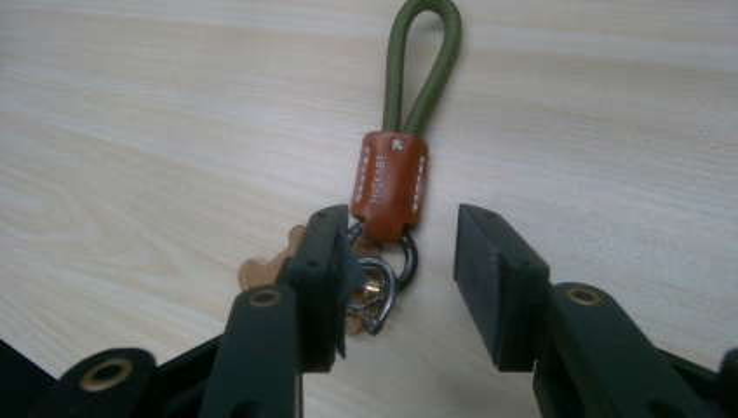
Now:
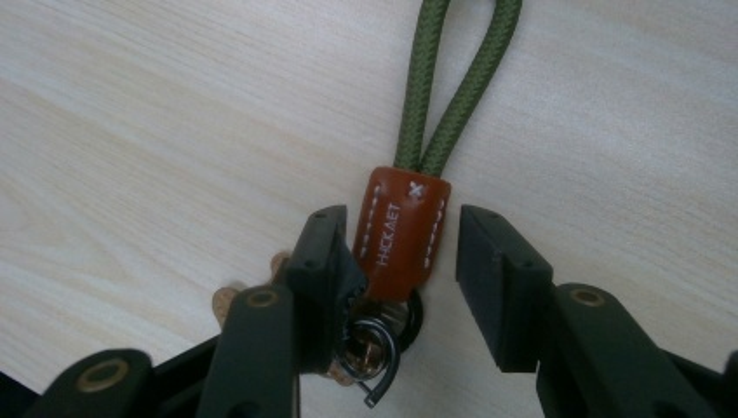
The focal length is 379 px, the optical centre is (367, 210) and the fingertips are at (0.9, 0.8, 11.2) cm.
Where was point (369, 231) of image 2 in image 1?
[363, 181]
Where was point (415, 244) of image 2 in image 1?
[402, 189]
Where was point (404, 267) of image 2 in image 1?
[394, 206]
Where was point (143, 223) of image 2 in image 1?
[191, 224]
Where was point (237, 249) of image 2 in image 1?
[262, 231]
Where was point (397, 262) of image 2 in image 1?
[388, 202]
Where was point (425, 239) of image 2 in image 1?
[411, 185]
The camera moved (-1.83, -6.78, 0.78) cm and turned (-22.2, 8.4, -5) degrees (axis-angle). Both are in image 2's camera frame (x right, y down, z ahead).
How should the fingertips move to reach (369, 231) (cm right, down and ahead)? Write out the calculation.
In image 1: (363, 181)
Lens distortion: small
With the camera's turn undone = (363, 181) rotated by (22.2, -8.4, 5) degrees = (312, 16)
Shift in y = 16 − 231 = -215 px
Pixels from centre = 16 − 210 = -194 px
Depth = (focal length × move down − pixels from centre × move ahead) / shift = (379 × (-6.78) − (-194) × 0.78) / (-215) = (-2569.62 − (-151.32)) / (-215) = -2418.3 / (-215) = 11.2 cm
Right of the camera = (x − centre x) × depth / focal length = (369 − 367) × 11.2 / 379 = 0.1 cm
Down from the camera = (y − centre y) × depth / focal length = (231 − 210) × 11.2 / 379 = 0.6 cm
From the fingertips = (right, down, depth) − fingertips = (0.1, 0.6, 11.2) − (0.9, 0.8, 11.2) = (-0.8, -0.2, 0.0) cm
Between the fingers? yes
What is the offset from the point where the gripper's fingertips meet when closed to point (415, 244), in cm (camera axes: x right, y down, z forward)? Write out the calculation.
In image 1: (402, 189)
Lens distortion: small
With the camera's turn undone = (402, 189) rotated by (22.2, -8.4, 5) degrees = (355, 32)
Shift in y = 32 − 244 = -212 px
Pixels from centre = 32 − 210 = -178 px
Depth = (focal length × move down − pixels from centre × move ahead) / shift = (379 × (-6.78) − (-178) × 0.78) / (-212) = (-2569.62 − (-138.84)) / (-212) = -2430.78 / (-212) = 11.5 cm
Right of the camera = (x − centre x) × depth / focal length = (415 − 367) × 11.5 / 379 = 1.5 cm
Down from the camera = (y − centre y) × depth / focal length = (244 − 210) × 11.5 / 379 = 1.0 cm
From the fingertips = (right, down, depth) − fingertips = (1.5, 1.0, 11.5) − (0.9, 0.8, 11.2) = (0.6, 0.2, 0.3) cm
Between the fingers? yes
